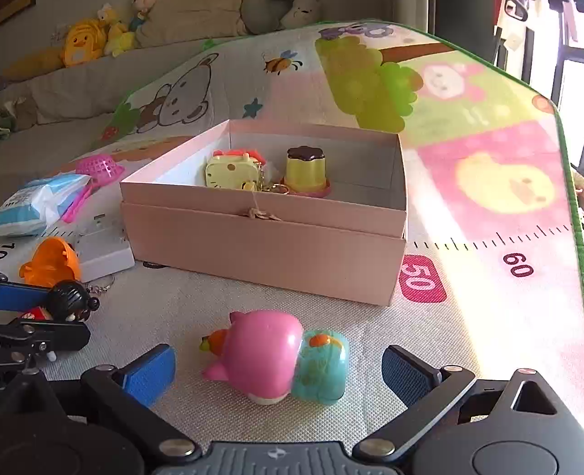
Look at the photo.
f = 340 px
Prompt: Please report the distance between the lens and the beige cushion at (194,8). In centimeters, please. Leave out the unit.
Response: 111.4

Prompt: Estimate the camera's range to the spot at (361,59). In centimeters, please. Leave out the unit.
Response: 51.9

Prompt: Is there a sofa in view?
Response: yes

